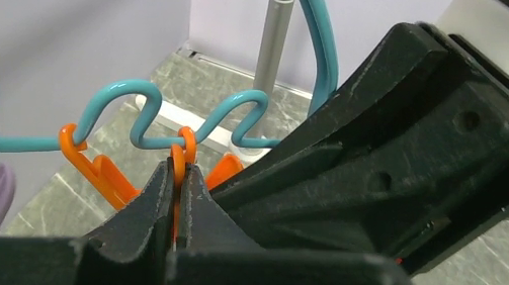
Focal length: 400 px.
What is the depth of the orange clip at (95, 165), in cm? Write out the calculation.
True span ≈ 1.2 cm
Opposite edges: (85, 176), (106, 155)
Span in pixels = √((106 − 85)² + (176 − 155)²) = 30 px
Distance from the camera = focal length × true span ÷ span in pixels = 400 × 1.2 ÷ 30 = 16.0 cm
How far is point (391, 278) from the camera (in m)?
0.03
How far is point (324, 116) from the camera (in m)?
0.16
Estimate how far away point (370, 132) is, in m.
0.15
